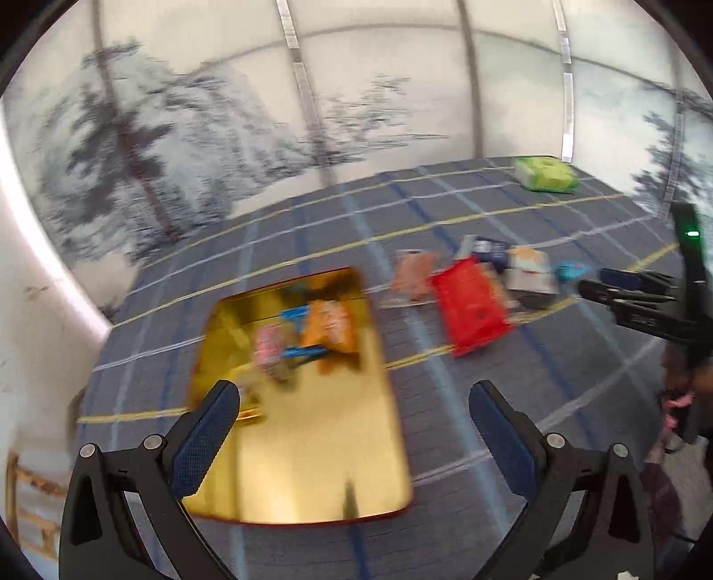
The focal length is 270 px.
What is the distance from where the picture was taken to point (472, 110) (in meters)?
0.634

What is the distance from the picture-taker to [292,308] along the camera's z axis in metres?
0.317

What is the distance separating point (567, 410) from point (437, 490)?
0.447ft

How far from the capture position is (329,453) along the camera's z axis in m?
0.203

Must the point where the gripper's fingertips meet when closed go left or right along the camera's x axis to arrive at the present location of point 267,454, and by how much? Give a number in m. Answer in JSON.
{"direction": "left", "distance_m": 0.077}

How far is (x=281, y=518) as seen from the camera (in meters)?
0.164

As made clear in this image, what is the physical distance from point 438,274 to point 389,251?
0.099 meters

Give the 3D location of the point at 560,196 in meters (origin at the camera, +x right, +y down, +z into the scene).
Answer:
(0.447, -0.233, 0.439)

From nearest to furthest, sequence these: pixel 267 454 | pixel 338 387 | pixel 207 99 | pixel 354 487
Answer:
pixel 354 487, pixel 267 454, pixel 338 387, pixel 207 99

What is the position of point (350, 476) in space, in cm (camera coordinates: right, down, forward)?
(-0.4, 13.7, 18.7)

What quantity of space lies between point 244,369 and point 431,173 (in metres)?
0.582

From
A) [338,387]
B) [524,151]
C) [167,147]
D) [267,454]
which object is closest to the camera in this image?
[267,454]

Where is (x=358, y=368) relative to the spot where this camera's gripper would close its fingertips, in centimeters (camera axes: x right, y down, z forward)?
(0.3, 2.8, 12.9)

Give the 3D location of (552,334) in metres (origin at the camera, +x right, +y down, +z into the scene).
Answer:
(0.209, 0.033, 0.235)

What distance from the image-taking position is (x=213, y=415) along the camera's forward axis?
8.2 centimetres

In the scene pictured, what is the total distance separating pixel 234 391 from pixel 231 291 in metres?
0.329

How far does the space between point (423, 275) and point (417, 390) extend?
5.22 inches

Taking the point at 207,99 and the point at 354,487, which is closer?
the point at 354,487

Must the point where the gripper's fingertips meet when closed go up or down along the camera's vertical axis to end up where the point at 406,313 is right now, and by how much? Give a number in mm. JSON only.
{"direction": "up", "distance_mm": 24}

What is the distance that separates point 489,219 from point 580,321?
23.6 centimetres

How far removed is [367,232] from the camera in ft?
1.422

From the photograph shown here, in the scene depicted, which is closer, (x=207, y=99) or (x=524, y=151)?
(x=207, y=99)

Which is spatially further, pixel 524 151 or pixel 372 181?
pixel 524 151

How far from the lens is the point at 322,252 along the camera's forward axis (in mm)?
415

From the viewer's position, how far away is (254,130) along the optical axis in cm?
58.1

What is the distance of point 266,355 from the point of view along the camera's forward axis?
0.820 feet

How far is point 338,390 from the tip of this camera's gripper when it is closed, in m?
0.125
